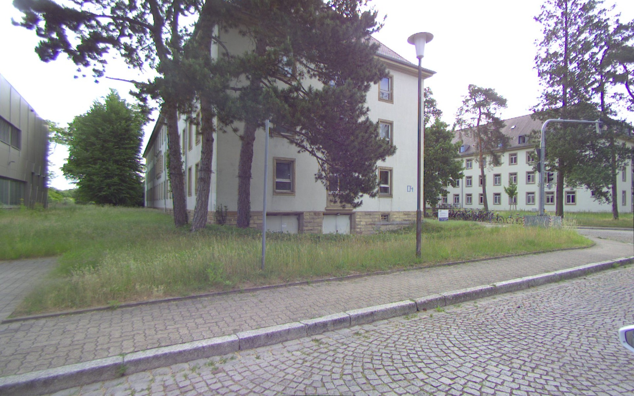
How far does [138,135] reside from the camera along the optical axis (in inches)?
1875

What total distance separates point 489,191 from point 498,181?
245 cm

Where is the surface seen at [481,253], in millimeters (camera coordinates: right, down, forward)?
(4453, 1401, 8938)

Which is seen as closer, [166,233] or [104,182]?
[166,233]

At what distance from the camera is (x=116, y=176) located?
41338 mm

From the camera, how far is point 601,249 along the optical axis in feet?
34.8

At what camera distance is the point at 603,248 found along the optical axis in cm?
1096

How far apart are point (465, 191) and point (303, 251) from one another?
2651 inches

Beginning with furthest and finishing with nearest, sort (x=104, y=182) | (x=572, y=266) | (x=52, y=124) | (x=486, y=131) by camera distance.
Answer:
1. (x=52, y=124)
2. (x=486, y=131)
3. (x=104, y=182)
4. (x=572, y=266)

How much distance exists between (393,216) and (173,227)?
670 inches

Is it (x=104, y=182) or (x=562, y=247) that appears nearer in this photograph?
(x=562, y=247)

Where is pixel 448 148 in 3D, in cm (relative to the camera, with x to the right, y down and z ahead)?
(1654, -644, 4147)

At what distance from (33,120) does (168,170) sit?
2815 centimetres

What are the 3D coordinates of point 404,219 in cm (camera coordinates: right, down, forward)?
(674, 145, 2579)

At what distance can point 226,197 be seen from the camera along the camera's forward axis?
1844cm

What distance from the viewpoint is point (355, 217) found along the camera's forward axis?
76.2 ft

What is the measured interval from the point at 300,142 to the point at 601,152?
92.5 feet

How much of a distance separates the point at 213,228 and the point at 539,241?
11.5 m

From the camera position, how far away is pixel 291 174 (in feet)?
68.0

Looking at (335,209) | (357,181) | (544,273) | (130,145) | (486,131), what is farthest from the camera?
(486,131)

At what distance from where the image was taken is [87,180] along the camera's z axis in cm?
4051

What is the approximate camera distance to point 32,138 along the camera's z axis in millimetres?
31624

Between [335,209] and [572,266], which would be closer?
[572,266]
